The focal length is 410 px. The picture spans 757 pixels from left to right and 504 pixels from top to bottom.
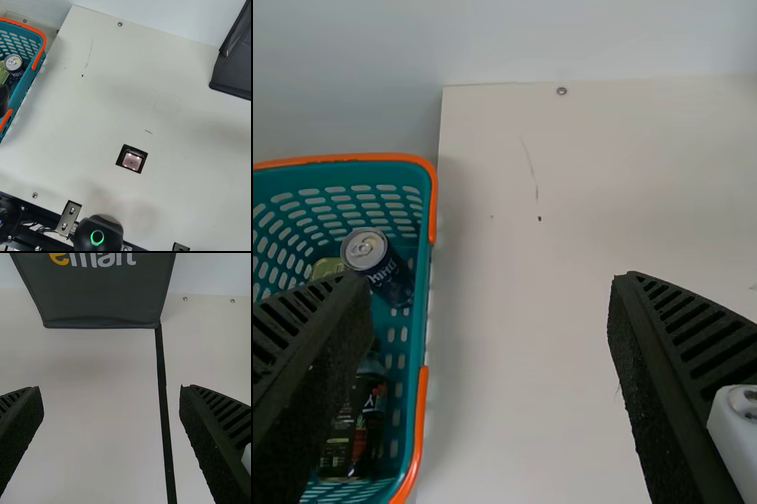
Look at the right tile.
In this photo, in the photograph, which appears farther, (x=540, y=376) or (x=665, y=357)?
(x=540, y=376)

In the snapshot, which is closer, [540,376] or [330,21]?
[540,376]

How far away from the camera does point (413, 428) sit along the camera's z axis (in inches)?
13.47

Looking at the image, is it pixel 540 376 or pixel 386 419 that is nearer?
pixel 540 376

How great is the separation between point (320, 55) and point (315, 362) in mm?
570

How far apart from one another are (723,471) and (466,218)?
44.9 centimetres

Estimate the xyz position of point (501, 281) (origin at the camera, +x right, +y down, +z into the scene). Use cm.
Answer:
(-0.4, 3.2, 46.0)

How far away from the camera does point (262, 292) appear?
52.4 cm

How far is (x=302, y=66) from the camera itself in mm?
552

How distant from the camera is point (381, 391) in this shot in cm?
51.4

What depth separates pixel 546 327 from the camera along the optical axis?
1.425 ft

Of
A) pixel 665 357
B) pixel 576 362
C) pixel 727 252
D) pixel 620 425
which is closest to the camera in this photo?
pixel 665 357

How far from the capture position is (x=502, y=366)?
0.421 meters

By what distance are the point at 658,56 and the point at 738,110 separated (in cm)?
13.1

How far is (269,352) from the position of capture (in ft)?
0.276

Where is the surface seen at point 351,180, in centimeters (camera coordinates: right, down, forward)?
(-19.1, -9.0, 51.8)

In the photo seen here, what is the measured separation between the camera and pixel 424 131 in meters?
0.664

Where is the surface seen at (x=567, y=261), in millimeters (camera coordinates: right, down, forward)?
(71, 11, 464)

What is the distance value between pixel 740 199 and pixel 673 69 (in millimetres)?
213

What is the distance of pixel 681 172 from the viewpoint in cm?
50.4

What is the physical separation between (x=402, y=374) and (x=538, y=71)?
18.04 inches

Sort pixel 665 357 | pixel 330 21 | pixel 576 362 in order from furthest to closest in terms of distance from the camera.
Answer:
pixel 330 21 > pixel 576 362 > pixel 665 357

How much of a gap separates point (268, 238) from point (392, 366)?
0.235 meters
